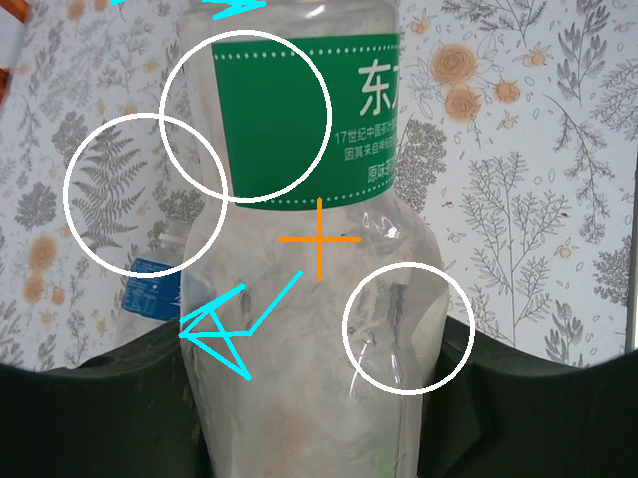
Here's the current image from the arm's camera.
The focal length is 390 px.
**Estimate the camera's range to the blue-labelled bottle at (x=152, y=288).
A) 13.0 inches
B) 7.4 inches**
A

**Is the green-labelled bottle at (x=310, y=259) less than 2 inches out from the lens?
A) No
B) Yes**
A

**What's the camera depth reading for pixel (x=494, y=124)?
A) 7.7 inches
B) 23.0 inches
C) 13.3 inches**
C

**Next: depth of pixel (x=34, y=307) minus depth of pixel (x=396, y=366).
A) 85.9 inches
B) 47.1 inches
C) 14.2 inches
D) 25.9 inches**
C

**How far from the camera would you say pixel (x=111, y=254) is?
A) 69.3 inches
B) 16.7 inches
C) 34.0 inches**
B

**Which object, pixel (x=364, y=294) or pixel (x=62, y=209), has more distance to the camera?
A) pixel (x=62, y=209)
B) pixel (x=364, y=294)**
A

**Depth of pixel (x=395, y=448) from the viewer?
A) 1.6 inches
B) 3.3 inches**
B

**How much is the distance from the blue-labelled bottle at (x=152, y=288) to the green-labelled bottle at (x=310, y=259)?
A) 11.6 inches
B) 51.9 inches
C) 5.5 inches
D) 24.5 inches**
A

